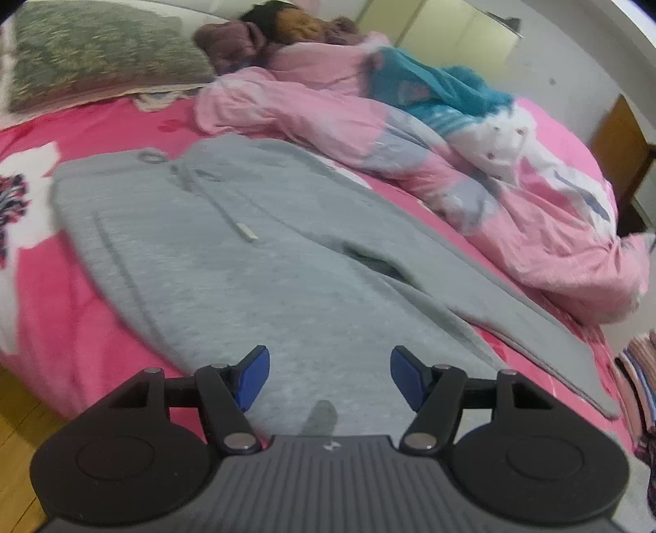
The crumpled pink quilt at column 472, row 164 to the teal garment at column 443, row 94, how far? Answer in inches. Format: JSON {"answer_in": 8}
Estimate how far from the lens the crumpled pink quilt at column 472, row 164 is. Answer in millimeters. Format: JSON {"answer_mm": 737}
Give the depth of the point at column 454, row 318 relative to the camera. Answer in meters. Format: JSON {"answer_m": 0.31}
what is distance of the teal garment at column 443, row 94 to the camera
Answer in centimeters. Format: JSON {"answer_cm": 69}
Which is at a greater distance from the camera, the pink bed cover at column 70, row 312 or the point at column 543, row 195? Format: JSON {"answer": "point at column 543, row 195"}
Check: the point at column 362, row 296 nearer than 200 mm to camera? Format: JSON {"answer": false}
